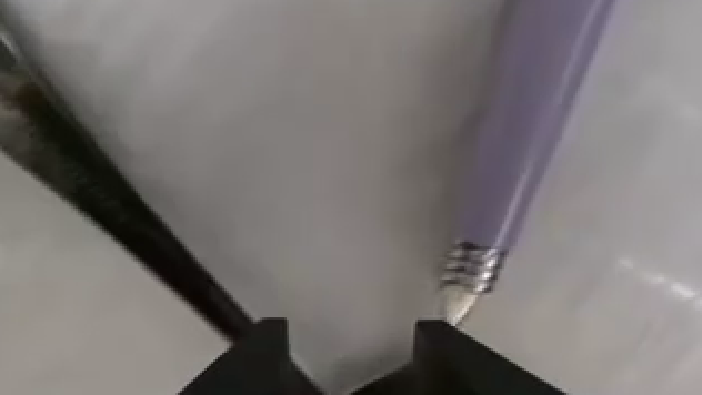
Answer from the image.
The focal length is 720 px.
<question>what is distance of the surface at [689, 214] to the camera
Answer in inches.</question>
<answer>The range from the camera to the surface at [689, 214] is 7.0 in.</answer>
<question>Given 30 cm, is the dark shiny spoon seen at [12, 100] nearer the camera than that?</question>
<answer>Yes.</answer>
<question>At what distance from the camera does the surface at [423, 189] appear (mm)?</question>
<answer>From where the picture was taken, the surface at [423, 189] is about 159 mm away.</answer>
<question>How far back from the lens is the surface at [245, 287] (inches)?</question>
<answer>From the viewpoint of this photo, the surface at [245, 287] is 6.0 in away.</answer>
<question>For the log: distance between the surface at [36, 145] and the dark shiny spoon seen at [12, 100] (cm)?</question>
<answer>The straight-line distance between the surface at [36, 145] and the dark shiny spoon seen at [12, 100] is 0.9 cm.</answer>
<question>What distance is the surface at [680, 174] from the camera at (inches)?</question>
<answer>The camera sees the surface at [680, 174] at a depth of 6.9 in.</answer>
